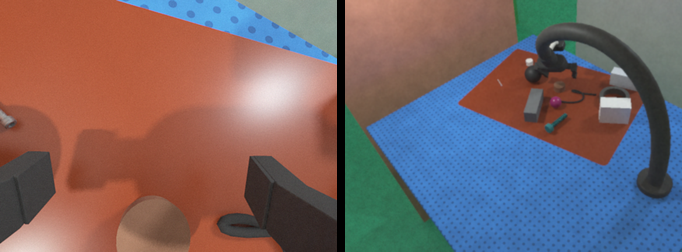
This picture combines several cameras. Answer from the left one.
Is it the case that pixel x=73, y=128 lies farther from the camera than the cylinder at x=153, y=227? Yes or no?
Yes
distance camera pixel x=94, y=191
Approximately 0.142 m
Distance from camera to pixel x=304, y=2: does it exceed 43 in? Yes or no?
No
